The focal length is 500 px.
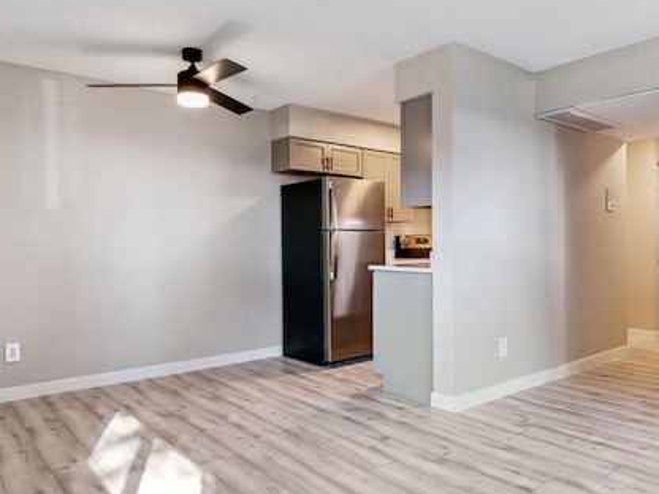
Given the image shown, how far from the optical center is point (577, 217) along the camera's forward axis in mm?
4391

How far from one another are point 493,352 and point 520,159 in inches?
58.0

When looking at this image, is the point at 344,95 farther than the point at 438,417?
Yes

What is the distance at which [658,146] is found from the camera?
588cm

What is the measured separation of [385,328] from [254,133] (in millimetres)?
2385

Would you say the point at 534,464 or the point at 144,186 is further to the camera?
the point at 144,186

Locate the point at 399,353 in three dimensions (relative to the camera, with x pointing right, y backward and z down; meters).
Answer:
(0.51, -3.71, 0.78)

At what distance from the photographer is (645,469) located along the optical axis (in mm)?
2487

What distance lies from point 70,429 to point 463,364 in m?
2.52

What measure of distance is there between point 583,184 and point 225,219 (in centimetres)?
324

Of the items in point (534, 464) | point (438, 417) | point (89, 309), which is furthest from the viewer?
point (89, 309)

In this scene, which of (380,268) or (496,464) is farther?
(380,268)

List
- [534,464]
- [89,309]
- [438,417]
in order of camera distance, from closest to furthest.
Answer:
[534,464]
[438,417]
[89,309]

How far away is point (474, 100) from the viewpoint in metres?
3.51

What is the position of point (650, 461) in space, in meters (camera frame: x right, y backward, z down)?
(1.61, -2.58, 1.08)

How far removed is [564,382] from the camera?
4059mm

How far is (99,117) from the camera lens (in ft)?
13.1

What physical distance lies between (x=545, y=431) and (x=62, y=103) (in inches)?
161

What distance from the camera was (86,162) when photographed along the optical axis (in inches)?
155

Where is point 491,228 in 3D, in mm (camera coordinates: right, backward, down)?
(1157, -3622, -132)

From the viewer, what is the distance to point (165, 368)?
4.34 meters

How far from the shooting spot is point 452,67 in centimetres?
337

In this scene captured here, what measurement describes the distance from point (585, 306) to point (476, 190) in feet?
5.83
